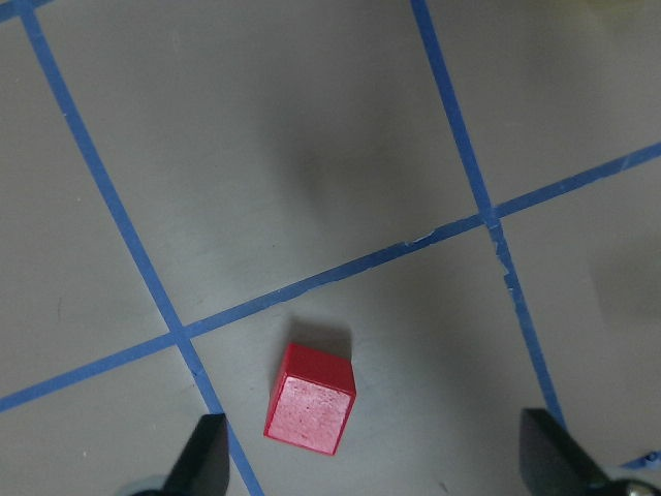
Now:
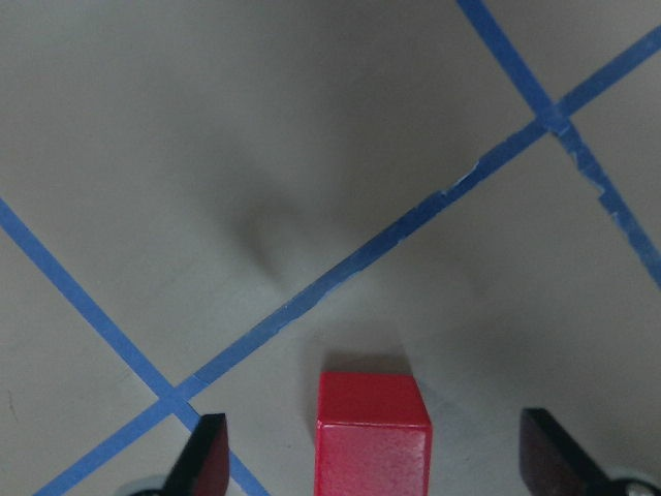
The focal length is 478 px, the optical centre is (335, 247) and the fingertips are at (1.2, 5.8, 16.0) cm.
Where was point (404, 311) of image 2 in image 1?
[357, 316]
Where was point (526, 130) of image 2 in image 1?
[470, 219]
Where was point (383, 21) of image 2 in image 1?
[399, 121]
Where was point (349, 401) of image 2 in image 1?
[306, 366]
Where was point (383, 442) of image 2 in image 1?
[322, 396]
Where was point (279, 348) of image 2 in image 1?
[265, 319]
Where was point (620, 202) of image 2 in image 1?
[516, 282]
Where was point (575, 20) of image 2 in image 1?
[520, 157]
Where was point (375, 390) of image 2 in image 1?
[324, 363]
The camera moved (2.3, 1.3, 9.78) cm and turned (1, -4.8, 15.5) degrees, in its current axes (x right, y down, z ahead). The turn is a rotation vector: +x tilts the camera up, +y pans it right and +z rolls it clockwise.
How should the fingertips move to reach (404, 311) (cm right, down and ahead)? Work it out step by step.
In image 1: (357, 316)
Lens distortion: small, but the point shifts too little to triangulate reliably
Estimated depth ≈ 23.6 cm
Right of the camera = (x - centre x) * depth / focal length = (404 - 335) * 23.6 / 478 = 3.4 cm
Down from the camera = (y - centre y) * depth / focal length = (311 - 247) * 23.6 / 478 = 3.2 cm
From the fingertips = (right, down, depth) - fingertips = (3.4, 3.2, 23.6) - (1.2, 5.8, 16.0) = (2.2, -2.6, 7.6) cm
Would closing now pinch that exact spot? no
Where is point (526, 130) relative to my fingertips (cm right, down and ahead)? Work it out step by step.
In image 1: (470, 219)
Lens distortion: small
Corrected for the turn = (470, 219) rotated by (-1, 4.8, -15.5) degrees = (502, 185)
Shift in y = 185 - 130 = 55 px
Pixels from centre = 185 - 247 = -62 px
Depth = (focal length * move down - pixels from centre * move ahead) / shift = (478 * 1.3 - (-62) * 9.78) / 55 = (621.4 - (-606.36)) / 55 = 1227.76 / 55 = 22.3 cm
Right of the camera = (x - centre x) * depth / focal length = (526 - 335) * 22.3 / 478 = 8.9 cm
Down from the camera = (y - centre y) * depth / focal length = (130 - 247) * 22.3 / 478 = -5.5 cm
From the fingertips = (right, down, depth) - fingertips = (8.9, -5.5, 22.3) - (1.2, 5.8, 16.0) = (7.7, -11.3, 6.3) cm
Would closing now pinch that exact spot? no
